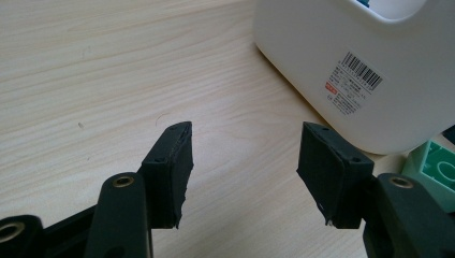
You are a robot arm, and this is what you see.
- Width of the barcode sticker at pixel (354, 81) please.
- about 2.7 centimetres
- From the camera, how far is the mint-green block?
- about 15.3 centimetres
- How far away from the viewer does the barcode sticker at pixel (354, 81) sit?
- about 13.6 centimetres
